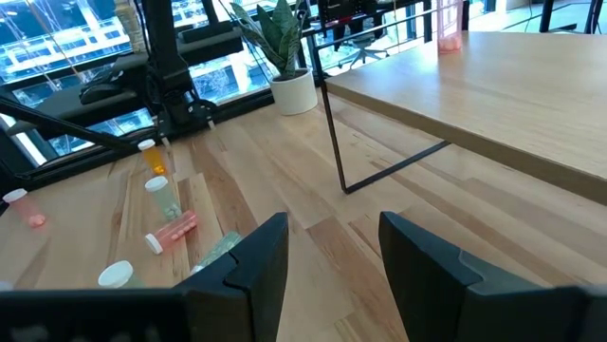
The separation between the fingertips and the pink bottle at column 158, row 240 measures 32.6 cm.
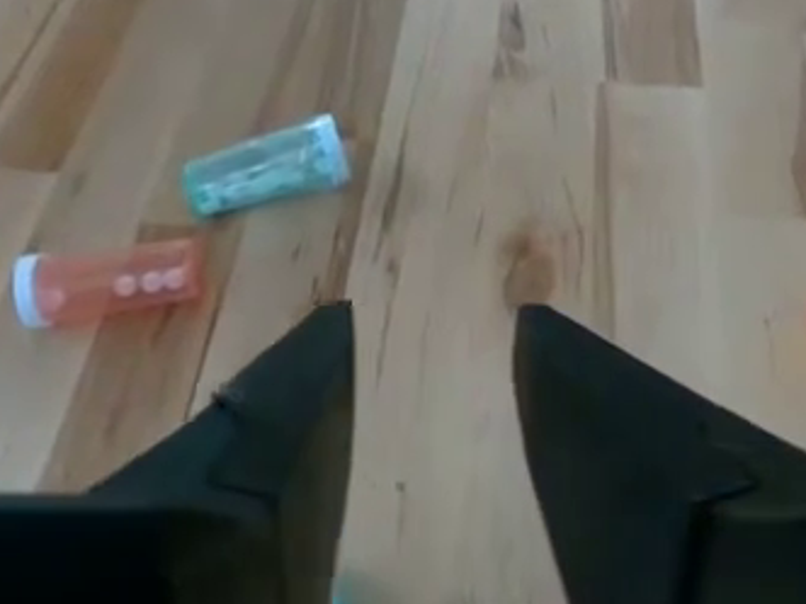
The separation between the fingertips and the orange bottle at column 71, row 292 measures 20.8 cm.
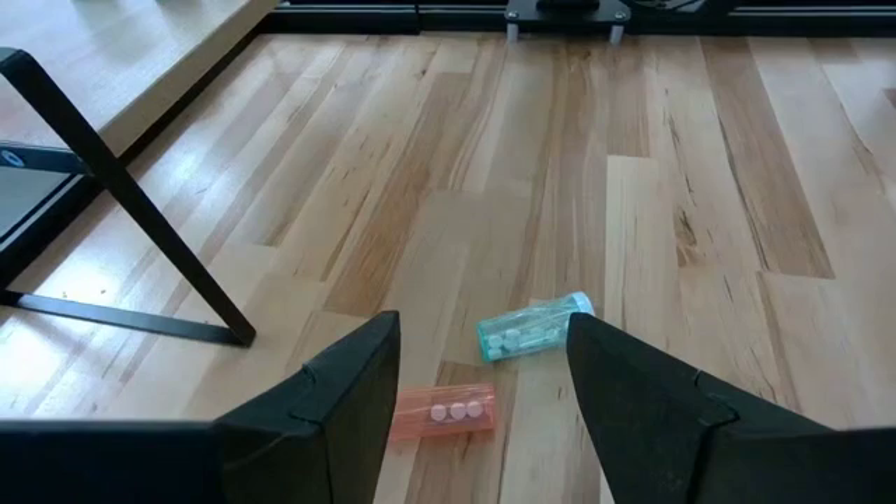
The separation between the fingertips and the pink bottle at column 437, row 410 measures 13.3 cm.
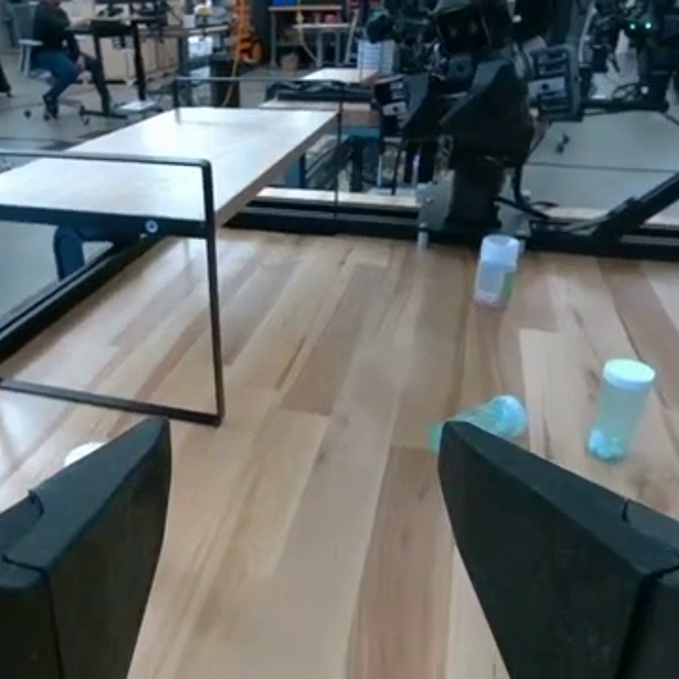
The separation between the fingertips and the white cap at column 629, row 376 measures 31.1 cm.
